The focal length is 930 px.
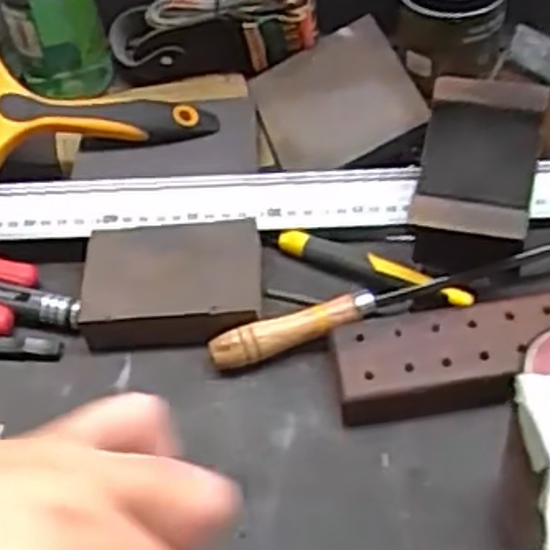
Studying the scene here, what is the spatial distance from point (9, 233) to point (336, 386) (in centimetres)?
22.3

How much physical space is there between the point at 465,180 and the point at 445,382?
0.113 meters

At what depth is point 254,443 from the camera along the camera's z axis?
0.483m

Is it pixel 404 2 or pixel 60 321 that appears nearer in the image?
pixel 60 321

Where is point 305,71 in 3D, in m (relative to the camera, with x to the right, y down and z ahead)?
(0.021, -0.140, 0.638)

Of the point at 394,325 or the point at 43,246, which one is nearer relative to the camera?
the point at 394,325

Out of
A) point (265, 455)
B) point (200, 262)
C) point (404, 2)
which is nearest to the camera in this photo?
point (265, 455)

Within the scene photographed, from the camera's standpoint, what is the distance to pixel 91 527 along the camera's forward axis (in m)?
0.262

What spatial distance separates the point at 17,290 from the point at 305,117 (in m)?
0.215

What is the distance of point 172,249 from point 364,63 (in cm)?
18.9

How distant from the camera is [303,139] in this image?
60.0 cm

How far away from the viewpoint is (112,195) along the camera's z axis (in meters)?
0.561

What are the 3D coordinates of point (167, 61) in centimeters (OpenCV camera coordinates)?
(-7.8, -15.4, 66.9)

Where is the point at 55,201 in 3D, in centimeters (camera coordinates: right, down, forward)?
(-13.3, -4.4, 56.1)

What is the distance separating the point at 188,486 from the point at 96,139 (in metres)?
0.362

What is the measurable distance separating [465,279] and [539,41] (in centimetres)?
15.5

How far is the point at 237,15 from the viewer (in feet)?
2.105

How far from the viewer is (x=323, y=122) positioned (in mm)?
601

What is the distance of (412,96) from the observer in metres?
0.584

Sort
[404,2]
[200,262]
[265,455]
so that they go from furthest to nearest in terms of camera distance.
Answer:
[404,2]
[200,262]
[265,455]

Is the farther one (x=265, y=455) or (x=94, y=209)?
(x=94, y=209)

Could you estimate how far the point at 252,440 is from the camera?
48.4 cm

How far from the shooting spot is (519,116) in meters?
0.510
